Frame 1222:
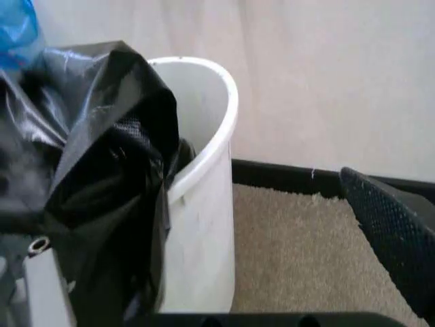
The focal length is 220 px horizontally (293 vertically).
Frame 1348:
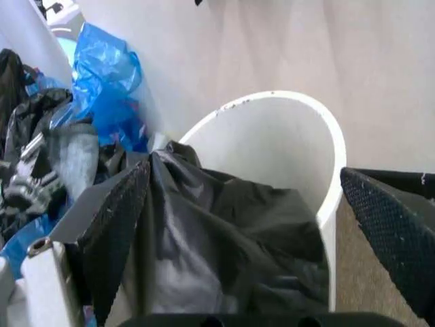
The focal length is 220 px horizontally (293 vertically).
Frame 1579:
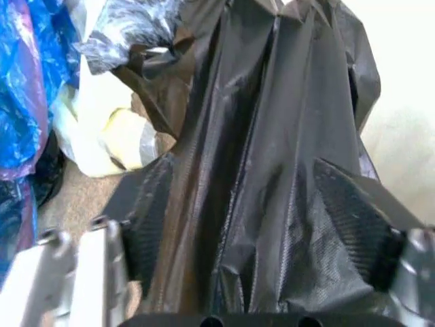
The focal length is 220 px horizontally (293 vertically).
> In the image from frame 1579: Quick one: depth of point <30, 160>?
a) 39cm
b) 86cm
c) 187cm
a
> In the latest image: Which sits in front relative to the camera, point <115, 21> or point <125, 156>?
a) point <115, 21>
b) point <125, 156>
a
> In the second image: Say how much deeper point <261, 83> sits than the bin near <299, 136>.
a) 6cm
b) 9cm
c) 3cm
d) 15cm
d
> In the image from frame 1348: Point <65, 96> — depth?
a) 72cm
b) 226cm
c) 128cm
a
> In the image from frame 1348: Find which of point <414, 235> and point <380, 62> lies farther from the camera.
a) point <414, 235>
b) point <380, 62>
b
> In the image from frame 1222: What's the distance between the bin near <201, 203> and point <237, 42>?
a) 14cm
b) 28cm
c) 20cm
b
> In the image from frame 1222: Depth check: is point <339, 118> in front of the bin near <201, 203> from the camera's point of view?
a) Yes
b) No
b
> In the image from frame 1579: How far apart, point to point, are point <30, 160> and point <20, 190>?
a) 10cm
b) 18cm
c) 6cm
c
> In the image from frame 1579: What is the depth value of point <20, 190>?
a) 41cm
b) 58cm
a
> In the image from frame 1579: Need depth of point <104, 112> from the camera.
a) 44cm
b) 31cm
a
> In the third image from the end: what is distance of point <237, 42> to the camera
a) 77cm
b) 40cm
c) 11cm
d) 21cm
b
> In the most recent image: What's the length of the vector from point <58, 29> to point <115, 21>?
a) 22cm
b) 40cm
b
